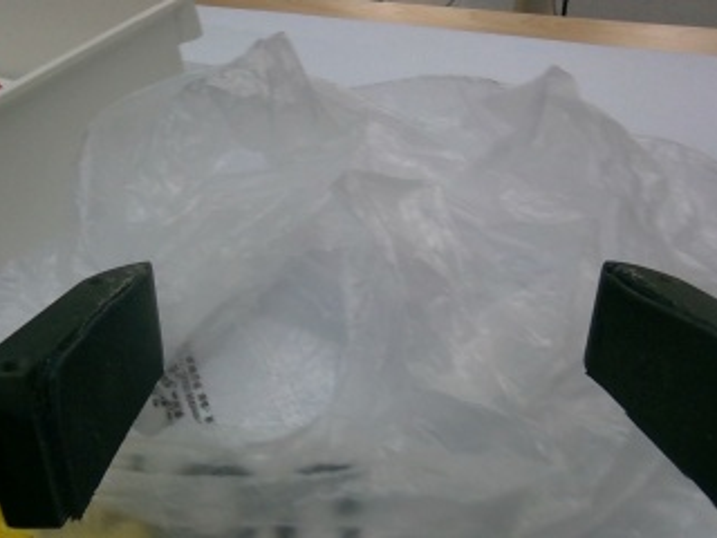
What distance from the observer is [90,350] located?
0.067 metres

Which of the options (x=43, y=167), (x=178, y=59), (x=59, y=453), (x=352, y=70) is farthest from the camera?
(x=352, y=70)

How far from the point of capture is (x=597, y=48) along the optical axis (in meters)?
0.340

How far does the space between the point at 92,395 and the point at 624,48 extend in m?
0.385

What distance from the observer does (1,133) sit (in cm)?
20.4

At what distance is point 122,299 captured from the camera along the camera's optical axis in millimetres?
77

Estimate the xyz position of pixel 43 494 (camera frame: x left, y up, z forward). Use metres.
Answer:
(0.040, -0.029, 0.061)

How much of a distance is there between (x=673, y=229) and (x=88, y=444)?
0.734 ft

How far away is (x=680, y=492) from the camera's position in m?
0.130

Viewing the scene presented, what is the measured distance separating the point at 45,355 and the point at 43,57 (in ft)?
1.334

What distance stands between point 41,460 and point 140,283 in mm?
32

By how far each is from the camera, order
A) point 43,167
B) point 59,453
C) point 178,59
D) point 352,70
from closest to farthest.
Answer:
point 59,453 → point 43,167 → point 178,59 → point 352,70

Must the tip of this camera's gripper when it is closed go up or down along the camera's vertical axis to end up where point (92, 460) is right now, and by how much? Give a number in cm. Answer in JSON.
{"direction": "down", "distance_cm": 2.1}

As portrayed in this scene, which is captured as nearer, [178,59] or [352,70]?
[178,59]

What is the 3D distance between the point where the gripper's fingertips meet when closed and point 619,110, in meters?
0.242

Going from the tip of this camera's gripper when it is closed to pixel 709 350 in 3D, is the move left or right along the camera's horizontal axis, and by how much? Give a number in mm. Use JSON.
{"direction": "right", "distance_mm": 37}

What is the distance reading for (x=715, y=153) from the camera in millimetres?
246

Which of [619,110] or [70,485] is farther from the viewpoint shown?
[619,110]

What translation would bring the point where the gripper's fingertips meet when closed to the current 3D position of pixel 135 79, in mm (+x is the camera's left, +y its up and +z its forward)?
(126, 108, 145)

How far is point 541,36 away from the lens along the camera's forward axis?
1.246 ft

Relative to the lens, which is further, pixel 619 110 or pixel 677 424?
pixel 619 110

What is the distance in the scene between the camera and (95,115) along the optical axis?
242 mm

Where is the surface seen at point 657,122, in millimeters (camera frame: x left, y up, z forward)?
(-165, 81, 270)

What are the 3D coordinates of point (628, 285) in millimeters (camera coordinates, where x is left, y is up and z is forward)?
(-41, -3, 75)

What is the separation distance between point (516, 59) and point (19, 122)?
0.303m

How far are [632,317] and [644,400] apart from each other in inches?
0.48

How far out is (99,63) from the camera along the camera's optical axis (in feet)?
0.768
